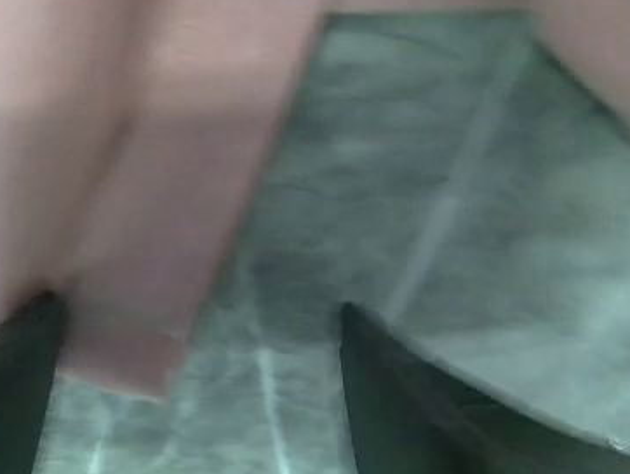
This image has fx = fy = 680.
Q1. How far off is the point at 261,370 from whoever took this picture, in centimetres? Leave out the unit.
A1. 16.4

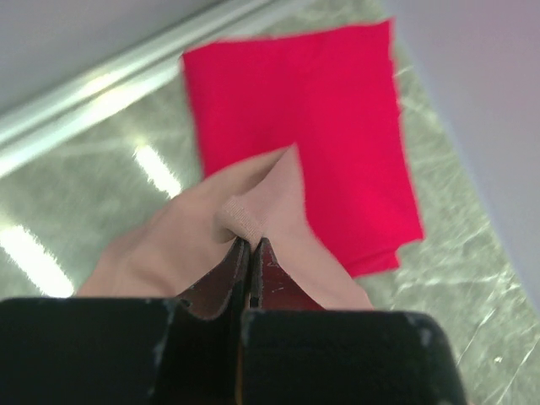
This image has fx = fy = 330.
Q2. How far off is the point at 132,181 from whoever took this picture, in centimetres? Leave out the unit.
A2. 28.6

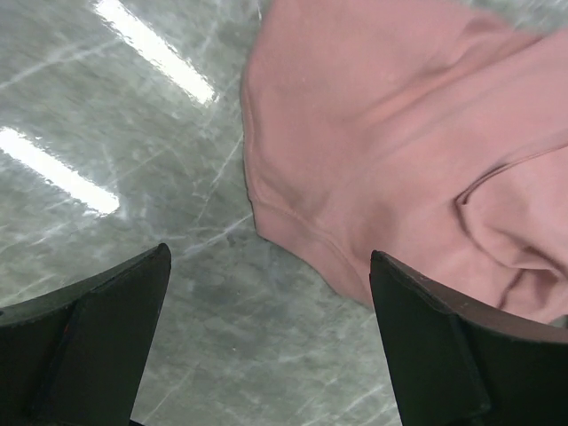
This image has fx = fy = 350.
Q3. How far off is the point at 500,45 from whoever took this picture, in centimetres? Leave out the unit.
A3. 24.3

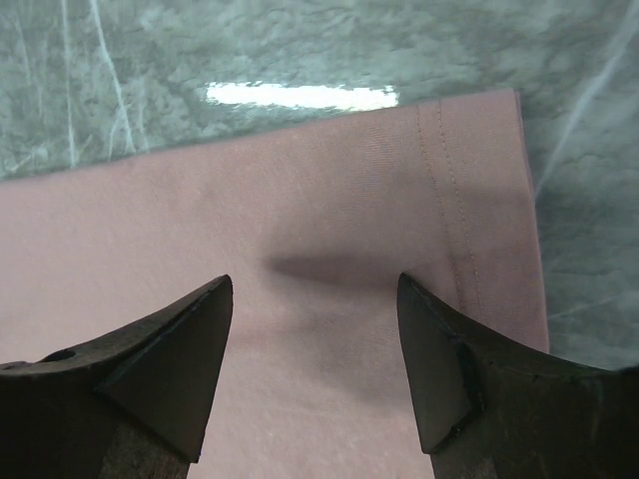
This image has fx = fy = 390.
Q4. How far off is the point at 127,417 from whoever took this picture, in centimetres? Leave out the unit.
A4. 7.3

